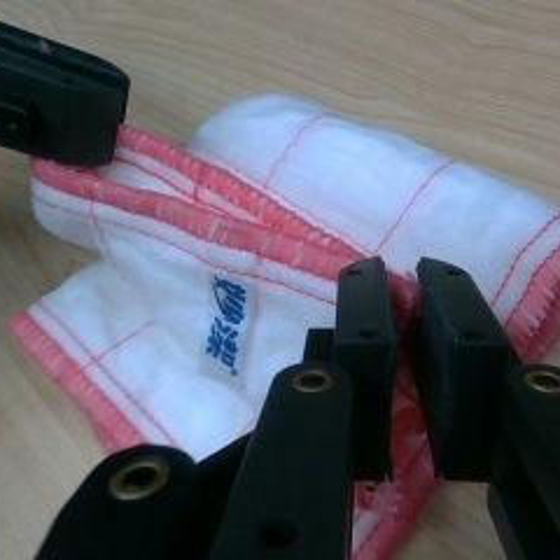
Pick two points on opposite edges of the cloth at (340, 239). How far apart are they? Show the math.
Actual size ≈ 14.9 cm
Edges: (17, 336), (518, 187)
Apparent size = sqrt((518 - 17)^2 + (336 - 187)^2) = 523 px
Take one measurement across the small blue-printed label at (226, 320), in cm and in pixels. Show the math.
Actual size ≈ 1.9 cm
Edges: (223, 364), (230, 280)
Apparent size = sqrt((230 - 223)^2 + (364 - 280)^2) = 84 px
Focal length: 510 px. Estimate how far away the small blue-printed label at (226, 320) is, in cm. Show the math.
Distance from the camera = focal length * actual size / apparent size = 510 * 1.9 / 84 = 11.5 cm
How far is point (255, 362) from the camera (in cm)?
11.2
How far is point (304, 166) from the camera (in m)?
0.157
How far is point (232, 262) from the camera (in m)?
0.112
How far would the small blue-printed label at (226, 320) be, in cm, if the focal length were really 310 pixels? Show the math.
Distance from the camera = focal length * actual size / apparent size = 310 * 1.9 / 84 = 7.0 cm
